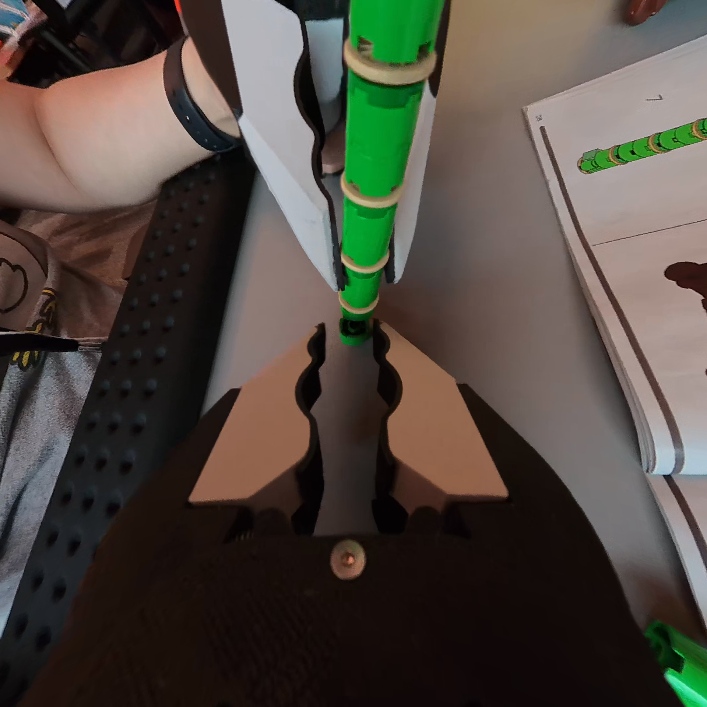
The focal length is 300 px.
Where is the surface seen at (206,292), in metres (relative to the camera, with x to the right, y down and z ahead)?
(-0.102, -0.042, 0.206)

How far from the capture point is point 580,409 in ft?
0.38

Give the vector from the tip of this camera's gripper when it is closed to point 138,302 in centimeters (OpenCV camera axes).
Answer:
(-16.0, -2.5, 6.9)

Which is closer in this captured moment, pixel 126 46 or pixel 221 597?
pixel 221 597

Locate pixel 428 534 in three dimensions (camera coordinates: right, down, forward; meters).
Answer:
(0.014, 0.035, 0.057)

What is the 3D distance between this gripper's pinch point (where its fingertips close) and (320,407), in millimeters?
45

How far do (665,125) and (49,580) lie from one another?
0.39 metres

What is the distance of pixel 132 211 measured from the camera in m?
1.98

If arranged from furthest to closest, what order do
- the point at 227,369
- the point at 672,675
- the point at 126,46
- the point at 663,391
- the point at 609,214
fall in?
the point at 126,46
the point at 227,369
the point at 609,214
the point at 663,391
the point at 672,675

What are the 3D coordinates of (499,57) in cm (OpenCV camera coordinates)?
(9.4, -19.0, 19.0)

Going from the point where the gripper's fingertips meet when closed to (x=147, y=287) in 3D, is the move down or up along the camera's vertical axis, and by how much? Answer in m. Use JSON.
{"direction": "up", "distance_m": 0.037}

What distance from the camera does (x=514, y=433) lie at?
0.08m

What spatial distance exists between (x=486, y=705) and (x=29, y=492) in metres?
0.32

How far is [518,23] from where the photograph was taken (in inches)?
7.61

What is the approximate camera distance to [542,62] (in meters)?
0.17

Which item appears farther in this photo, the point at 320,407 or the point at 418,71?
the point at 320,407

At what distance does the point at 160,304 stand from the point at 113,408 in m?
0.07

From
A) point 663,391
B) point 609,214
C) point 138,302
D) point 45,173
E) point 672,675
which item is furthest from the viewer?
point 45,173

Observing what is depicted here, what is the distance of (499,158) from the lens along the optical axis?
0.17 metres

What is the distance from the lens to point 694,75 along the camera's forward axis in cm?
13.8

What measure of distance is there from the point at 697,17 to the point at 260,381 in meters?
0.27

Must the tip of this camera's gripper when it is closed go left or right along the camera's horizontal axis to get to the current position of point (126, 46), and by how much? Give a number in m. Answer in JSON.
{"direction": "left", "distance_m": 1.183}

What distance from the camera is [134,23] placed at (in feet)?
5.20

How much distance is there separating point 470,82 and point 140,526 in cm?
27.6

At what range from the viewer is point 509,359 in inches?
5.13

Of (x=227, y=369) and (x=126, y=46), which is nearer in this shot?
(x=227, y=369)

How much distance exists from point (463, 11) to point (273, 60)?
0.22 m
